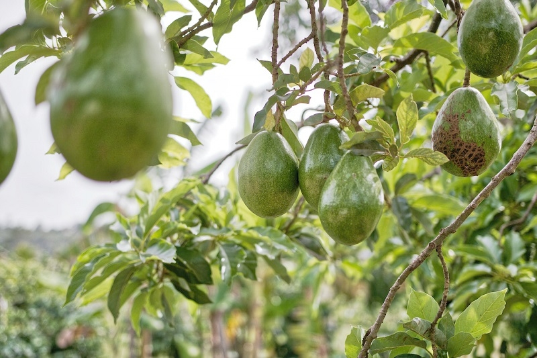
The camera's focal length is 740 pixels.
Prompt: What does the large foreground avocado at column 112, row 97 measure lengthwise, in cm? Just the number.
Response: 14.7

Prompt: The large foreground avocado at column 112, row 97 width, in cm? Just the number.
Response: 10.4

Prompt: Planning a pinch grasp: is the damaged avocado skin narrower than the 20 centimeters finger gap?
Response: yes

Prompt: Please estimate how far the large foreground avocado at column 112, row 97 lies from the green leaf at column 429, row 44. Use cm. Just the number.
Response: 57.3

